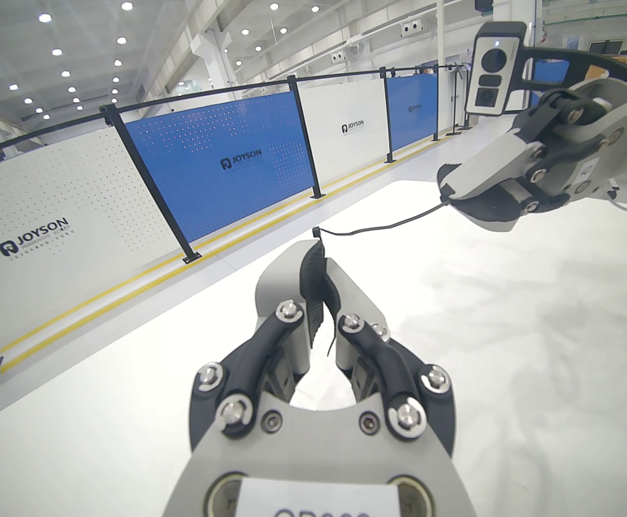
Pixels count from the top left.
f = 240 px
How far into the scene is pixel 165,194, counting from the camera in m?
1.73 meters

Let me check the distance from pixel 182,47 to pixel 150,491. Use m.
5.95 meters

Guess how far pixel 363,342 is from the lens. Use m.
0.08 meters

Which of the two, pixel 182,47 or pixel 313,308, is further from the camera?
Pixel 182,47

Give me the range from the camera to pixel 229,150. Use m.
1.95 meters

